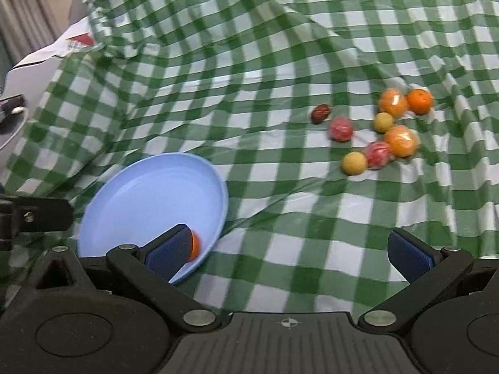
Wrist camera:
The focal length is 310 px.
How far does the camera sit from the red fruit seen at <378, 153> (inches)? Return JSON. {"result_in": 13.1}
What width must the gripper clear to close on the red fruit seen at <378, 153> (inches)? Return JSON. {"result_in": 1.2}
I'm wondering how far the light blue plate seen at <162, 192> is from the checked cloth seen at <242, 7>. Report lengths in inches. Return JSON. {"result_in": 14.1}
